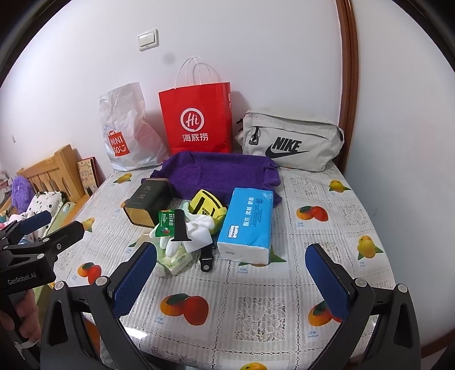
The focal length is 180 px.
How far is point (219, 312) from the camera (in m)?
0.229
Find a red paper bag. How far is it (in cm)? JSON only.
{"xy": [196, 112], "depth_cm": 52.2}
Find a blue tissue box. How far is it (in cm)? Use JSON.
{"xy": [244, 239], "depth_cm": 28.0}
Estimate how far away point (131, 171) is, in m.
0.605
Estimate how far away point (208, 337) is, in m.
0.194
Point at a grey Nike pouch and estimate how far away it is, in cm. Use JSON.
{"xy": [301, 140], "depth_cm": 50.8}
